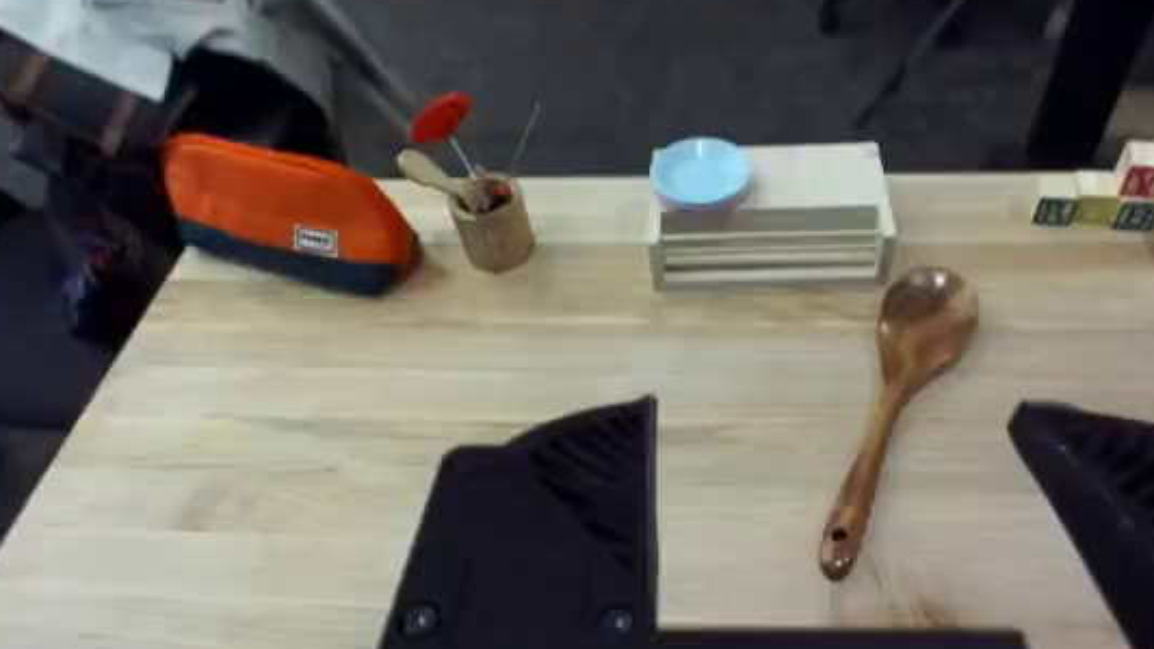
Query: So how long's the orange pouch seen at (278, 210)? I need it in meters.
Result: The estimated length of the orange pouch seen at (278, 210) is 0.232 m.
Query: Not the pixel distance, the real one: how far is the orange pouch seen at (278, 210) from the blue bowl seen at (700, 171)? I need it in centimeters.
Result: Between the orange pouch seen at (278, 210) and the blue bowl seen at (700, 171), the distance is 34.0 cm.
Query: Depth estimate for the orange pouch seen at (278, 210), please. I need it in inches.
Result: From the viewpoint of this photo, the orange pouch seen at (278, 210) is 24.9 in away.
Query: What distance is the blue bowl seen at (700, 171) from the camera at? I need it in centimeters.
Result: The blue bowl seen at (700, 171) appears at a camera distance of 61.5 cm.
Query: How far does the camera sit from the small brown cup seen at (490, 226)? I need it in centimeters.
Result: The distance between the lens and the small brown cup seen at (490, 226) is 62.8 cm.
